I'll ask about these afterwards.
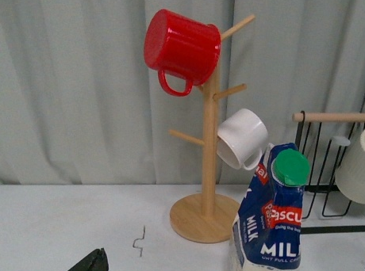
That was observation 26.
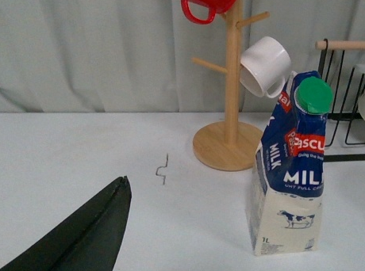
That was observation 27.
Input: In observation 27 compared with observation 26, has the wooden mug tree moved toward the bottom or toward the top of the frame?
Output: toward the top
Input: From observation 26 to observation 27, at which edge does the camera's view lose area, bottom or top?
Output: top
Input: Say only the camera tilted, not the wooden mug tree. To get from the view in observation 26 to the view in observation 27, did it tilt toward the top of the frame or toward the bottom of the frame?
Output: toward the bottom of the frame
